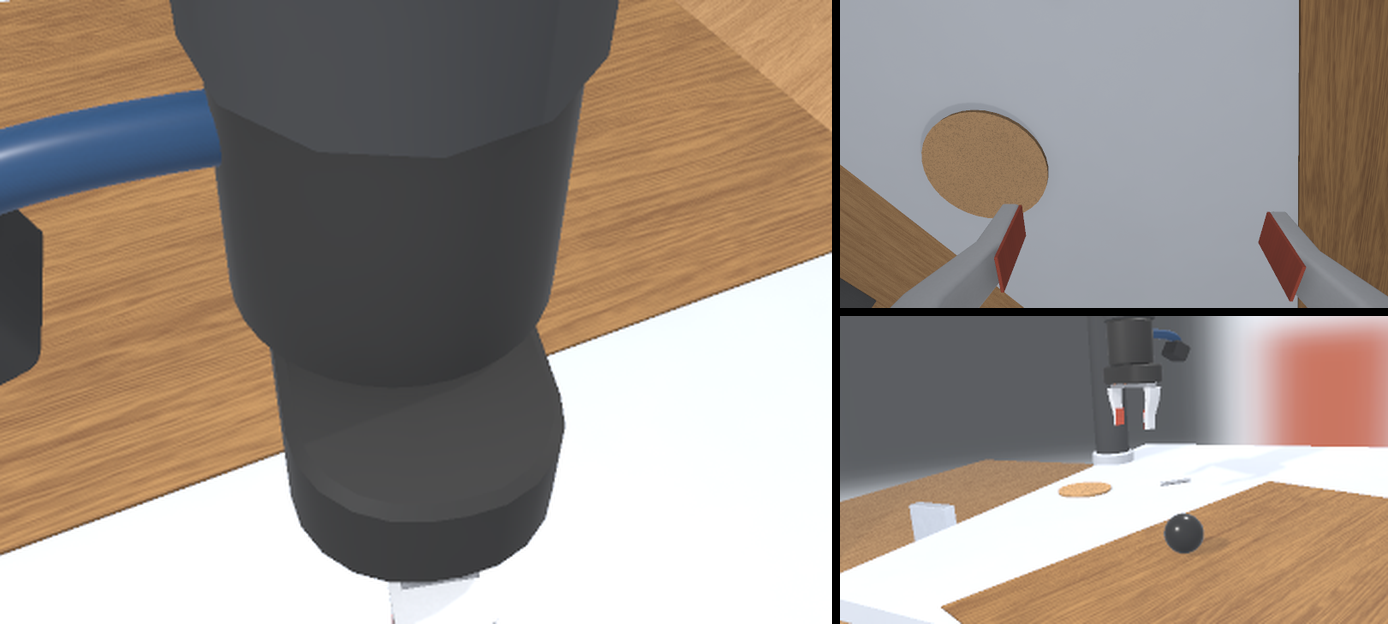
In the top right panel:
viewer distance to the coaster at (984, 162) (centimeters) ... 23.5
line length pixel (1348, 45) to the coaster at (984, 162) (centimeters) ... 24.9
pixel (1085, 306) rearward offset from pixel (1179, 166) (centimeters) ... 7.7
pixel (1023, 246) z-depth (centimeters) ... 28.0
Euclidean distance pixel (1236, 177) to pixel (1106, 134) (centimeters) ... 10.4
